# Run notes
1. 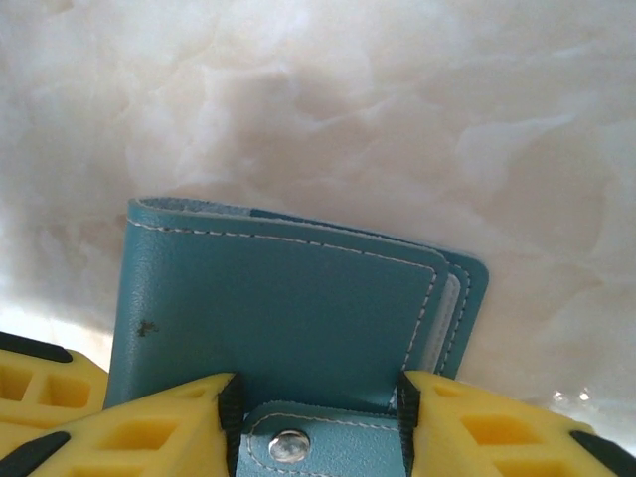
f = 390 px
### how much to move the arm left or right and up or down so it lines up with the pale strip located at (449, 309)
Just 29mm right and 20mm up.

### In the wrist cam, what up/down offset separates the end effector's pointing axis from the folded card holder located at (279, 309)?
A correction of 23mm up.

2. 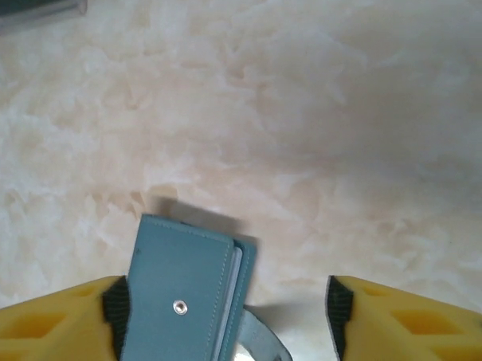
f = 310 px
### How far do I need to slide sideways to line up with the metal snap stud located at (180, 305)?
It comes to 30mm left.

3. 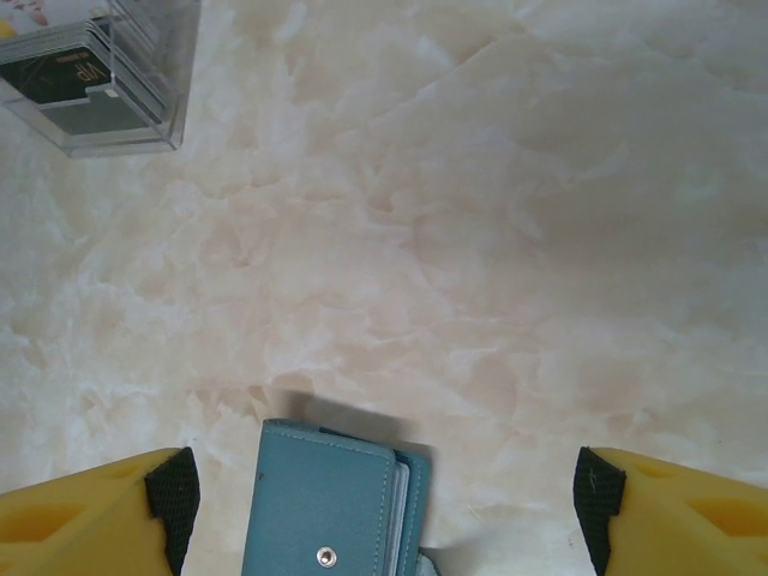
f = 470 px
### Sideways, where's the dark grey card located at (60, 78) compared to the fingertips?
For the dark grey card located at (60, 78): 183mm left.

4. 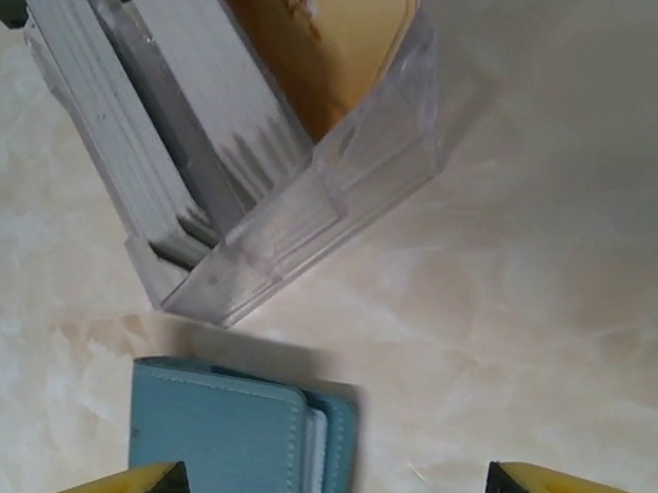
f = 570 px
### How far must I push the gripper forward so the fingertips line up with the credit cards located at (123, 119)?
Roughly 76mm ahead of the tips.

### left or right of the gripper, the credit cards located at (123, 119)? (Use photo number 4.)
Left!

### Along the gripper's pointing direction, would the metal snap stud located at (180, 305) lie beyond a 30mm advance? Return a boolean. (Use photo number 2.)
True

